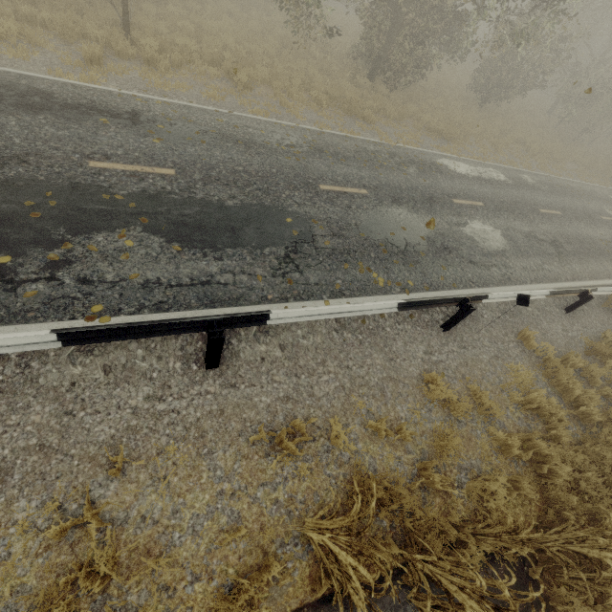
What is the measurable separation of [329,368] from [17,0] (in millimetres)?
14032

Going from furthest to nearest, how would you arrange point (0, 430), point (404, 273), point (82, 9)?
point (82, 9), point (404, 273), point (0, 430)

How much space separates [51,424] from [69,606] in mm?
1804

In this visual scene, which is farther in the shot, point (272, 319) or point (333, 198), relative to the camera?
point (333, 198)

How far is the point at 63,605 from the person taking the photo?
287 centimetres

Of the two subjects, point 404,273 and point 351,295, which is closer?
point 351,295

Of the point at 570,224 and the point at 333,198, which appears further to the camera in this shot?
the point at 570,224

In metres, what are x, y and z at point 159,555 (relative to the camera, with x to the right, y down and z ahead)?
(-1.57, 2.66, 3.27)

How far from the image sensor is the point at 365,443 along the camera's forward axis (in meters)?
4.70

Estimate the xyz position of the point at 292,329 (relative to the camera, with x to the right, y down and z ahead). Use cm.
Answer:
(-25, 42, 545)

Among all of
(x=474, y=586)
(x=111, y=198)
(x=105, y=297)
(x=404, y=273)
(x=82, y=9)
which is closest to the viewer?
(x=474, y=586)

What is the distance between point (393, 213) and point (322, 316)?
4967 mm

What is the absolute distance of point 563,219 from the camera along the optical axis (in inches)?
499

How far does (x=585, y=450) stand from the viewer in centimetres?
585

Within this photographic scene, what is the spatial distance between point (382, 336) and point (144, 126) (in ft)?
24.1

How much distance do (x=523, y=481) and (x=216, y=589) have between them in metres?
4.77

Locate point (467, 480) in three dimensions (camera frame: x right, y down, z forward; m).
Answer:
(2.59, 2.81, 4.92)

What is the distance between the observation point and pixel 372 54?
588 inches

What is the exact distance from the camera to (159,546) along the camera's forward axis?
3.31 meters

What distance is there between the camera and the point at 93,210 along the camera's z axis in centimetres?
532

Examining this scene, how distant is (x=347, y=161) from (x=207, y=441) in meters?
8.82

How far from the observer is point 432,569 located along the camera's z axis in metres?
3.61

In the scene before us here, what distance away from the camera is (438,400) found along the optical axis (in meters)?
5.61
